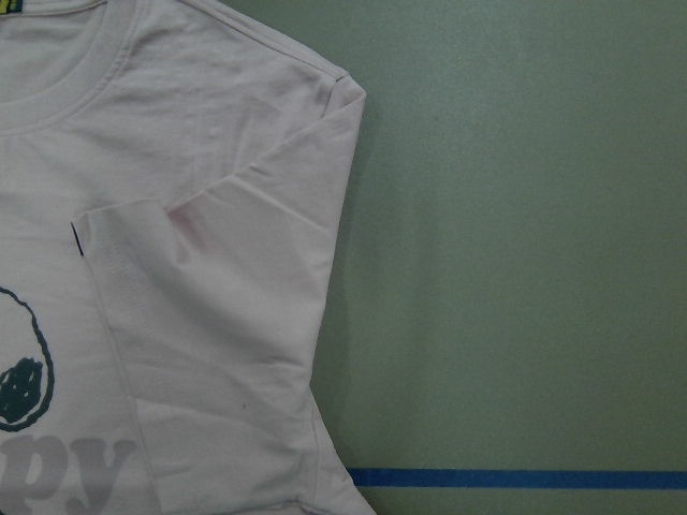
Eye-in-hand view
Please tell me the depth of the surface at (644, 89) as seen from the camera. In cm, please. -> About 28.7 centimeters.
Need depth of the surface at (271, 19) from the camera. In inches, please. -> About 11.4 inches.
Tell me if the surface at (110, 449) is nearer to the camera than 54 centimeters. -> Yes.
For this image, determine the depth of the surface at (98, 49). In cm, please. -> About 28.6 centimeters.
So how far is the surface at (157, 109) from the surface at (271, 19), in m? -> About 0.084 meters.
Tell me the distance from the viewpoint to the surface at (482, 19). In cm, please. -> About 29.0 centimeters.
